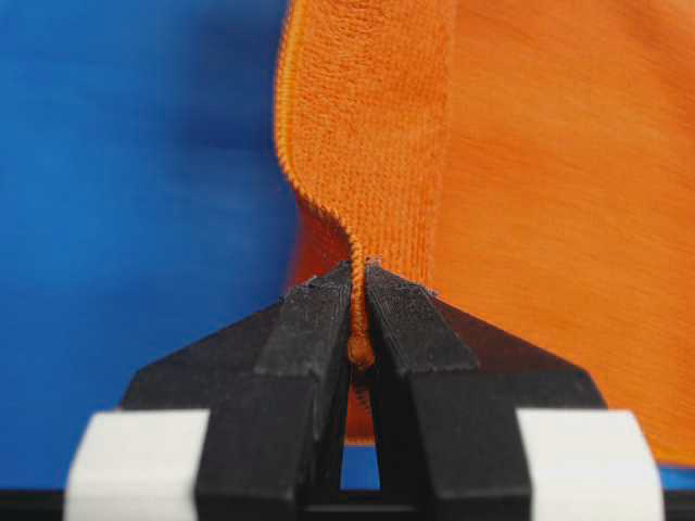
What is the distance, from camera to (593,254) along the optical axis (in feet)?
0.755

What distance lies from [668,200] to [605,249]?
0.106 feet

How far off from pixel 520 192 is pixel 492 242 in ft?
0.071

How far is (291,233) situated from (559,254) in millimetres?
91

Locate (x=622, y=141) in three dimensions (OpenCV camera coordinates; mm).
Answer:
(103, -41, 247)

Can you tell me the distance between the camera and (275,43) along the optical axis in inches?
10.40

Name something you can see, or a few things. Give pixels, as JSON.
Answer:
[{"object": "hem", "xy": [326, 213]}]

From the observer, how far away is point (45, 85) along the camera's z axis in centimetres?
25.7

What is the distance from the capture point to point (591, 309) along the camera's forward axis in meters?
0.224

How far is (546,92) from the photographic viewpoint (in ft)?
0.822

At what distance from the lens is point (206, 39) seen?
10.38 inches

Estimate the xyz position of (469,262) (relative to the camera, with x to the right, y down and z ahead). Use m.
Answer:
(0.044, 0.002, 0.226)

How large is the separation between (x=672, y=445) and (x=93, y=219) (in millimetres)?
206

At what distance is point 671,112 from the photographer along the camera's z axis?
0.832ft

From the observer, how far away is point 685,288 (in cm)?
23.0
